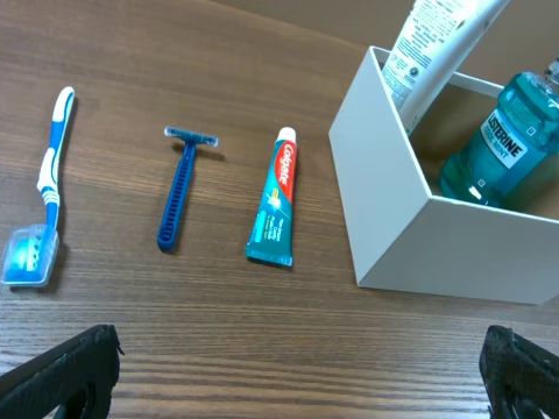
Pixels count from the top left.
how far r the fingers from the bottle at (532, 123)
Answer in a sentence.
The separation between the fingertips and the bottle at (532, 123) measures 30.2 centimetres.

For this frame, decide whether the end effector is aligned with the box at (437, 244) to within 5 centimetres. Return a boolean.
False

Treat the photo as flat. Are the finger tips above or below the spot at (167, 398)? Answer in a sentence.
The finger tips appear above the spot at (167, 398) in the photo.

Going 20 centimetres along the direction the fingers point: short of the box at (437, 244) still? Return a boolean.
False

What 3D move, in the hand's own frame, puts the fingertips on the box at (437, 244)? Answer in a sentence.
The gripper should go 8.9 centimetres right, 5.8 centimetres down and 14.3 centimetres forward.

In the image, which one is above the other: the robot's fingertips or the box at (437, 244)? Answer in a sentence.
In the image, the box at (437, 244) is above the robot's fingertips.

